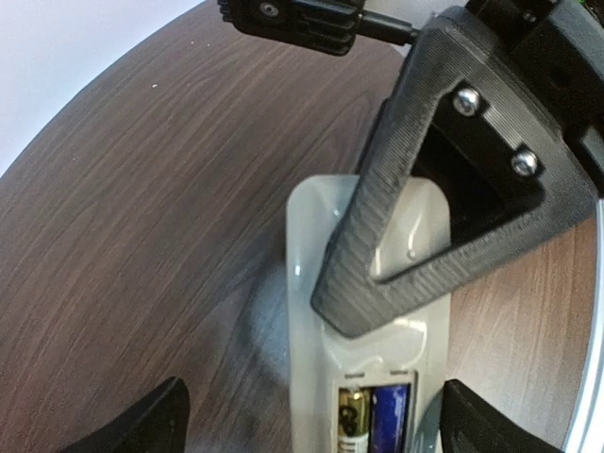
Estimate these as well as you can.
What side-to-side motion aligns the claw with the blue-purple battery?
a) 0.02 metres right b) 0.02 metres left
Answer: a
